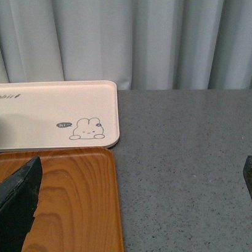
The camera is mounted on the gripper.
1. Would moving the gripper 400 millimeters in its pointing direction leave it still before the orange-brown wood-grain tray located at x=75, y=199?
No.
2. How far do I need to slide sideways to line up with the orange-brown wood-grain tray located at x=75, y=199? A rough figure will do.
For the orange-brown wood-grain tray located at x=75, y=199: 7 centimeters to the left.
